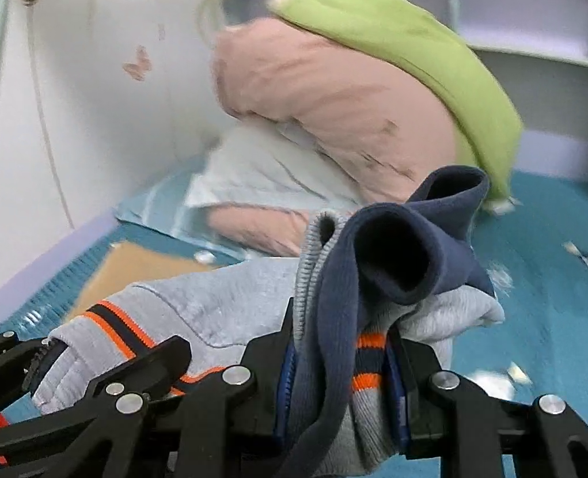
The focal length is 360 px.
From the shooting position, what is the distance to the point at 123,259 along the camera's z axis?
455 mm

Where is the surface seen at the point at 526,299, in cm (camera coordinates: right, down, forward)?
(39.1, 11.0, 50.3)

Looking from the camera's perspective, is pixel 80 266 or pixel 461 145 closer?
pixel 461 145

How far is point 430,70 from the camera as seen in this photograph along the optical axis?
525 mm

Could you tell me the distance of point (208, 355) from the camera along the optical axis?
166 millimetres

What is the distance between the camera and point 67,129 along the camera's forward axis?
0.669 metres

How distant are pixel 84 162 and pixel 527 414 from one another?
0.909 meters

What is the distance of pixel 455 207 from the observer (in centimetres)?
9.3

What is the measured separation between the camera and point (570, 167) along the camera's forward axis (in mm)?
800

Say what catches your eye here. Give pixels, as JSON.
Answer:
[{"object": "sweatshirt", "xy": [389, 262]}]

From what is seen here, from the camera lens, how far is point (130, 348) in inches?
5.71

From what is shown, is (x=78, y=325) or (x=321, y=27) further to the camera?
(x=321, y=27)

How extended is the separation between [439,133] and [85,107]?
77.5 centimetres

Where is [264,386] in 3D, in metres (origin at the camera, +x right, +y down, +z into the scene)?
(-0.008, 0.035, 0.079)

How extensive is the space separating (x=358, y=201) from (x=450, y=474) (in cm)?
56.2

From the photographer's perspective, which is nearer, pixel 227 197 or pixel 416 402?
pixel 416 402

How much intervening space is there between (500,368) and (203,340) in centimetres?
42.7

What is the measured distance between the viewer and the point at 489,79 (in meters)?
0.599
